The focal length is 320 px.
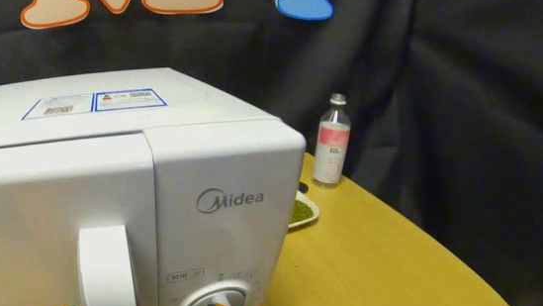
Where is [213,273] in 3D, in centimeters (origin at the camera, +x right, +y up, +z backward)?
(-2.7, -7.2, -15.5)

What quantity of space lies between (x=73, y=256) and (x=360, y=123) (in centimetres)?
77.4

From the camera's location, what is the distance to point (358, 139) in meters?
0.823

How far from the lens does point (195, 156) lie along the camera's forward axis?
0.121 metres

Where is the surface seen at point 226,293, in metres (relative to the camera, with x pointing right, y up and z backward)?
(-0.020, -0.088, -0.162)

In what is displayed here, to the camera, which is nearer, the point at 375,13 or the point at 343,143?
the point at 343,143

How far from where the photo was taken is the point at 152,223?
0.123 meters

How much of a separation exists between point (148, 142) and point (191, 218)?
0.042 m

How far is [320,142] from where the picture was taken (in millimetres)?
586

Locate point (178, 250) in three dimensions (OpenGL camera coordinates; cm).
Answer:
(-4.1, -5.1, -13.6)

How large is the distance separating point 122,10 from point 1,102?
349mm

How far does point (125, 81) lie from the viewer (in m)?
0.244

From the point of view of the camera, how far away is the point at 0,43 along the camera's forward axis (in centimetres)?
34.8

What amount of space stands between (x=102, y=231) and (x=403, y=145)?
3.018ft

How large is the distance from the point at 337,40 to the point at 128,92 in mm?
588

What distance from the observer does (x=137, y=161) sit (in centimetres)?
11.1

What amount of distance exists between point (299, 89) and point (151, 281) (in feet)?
1.923

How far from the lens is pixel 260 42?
23.17 inches

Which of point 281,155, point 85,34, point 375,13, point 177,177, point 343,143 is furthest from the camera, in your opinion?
point 375,13

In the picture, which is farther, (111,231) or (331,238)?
(331,238)

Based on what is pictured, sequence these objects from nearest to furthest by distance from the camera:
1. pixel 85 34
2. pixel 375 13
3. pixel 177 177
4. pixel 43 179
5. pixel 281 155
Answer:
pixel 43 179, pixel 177 177, pixel 281 155, pixel 85 34, pixel 375 13

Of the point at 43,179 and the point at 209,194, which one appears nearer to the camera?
the point at 43,179

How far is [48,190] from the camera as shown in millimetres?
95
